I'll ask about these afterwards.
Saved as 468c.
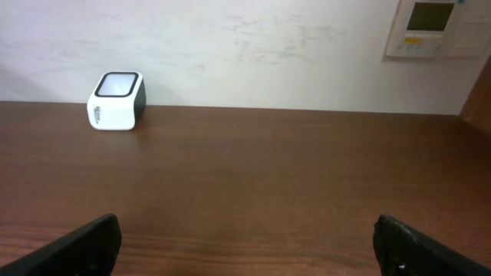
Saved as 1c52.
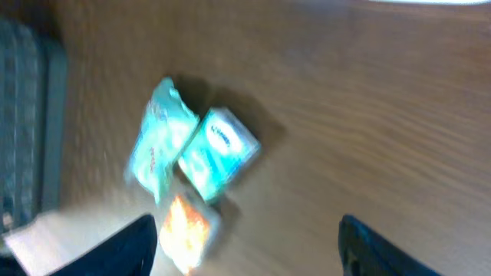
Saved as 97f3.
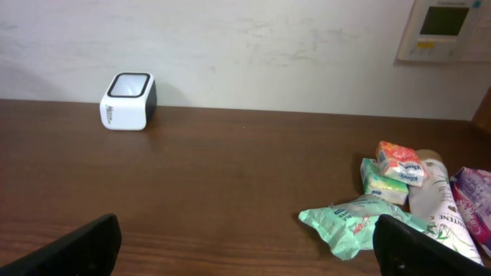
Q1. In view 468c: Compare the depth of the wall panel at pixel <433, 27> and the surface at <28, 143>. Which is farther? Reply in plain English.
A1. As for the wall panel at pixel <433, 27> and the surface at <28, 143>, the farther away is the wall panel at pixel <433, 27>.

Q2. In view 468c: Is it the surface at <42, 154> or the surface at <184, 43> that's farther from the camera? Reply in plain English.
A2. Between the surface at <42, 154> and the surface at <184, 43>, the object deeper in the scene is the surface at <184, 43>.

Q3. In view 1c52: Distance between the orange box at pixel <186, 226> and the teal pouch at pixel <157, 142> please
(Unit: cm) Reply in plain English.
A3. As the crow flies, the orange box at pixel <186, 226> to the teal pouch at pixel <157, 142> is 9.3 centimeters.

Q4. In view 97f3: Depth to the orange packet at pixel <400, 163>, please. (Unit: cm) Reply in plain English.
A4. Seen from the camera, the orange packet at pixel <400, 163> lies at a depth of 35.5 centimeters.

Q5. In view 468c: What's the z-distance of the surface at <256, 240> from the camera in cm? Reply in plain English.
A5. The range from the camera to the surface at <256, 240> is 28.6 centimeters.

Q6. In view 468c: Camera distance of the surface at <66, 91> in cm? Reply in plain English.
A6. The surface at <66, 91> is at a depth of 61.0 centimeters.

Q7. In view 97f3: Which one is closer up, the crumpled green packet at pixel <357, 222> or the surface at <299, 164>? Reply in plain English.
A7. Out of the crumpled green packet at pixel <357, 222> and the surface at <299, 164>, closest to the camera is the crumpled green packet at pixel <357, 222>.

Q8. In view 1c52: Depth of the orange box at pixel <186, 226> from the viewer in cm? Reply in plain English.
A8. The camera is separated from the orange box at pixel <186, 226> by 26.1 centimeters.

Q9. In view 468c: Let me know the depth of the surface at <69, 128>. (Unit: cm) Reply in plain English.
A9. The surface at <69, 128> has a depth from the camera of 50.5 centimeters.

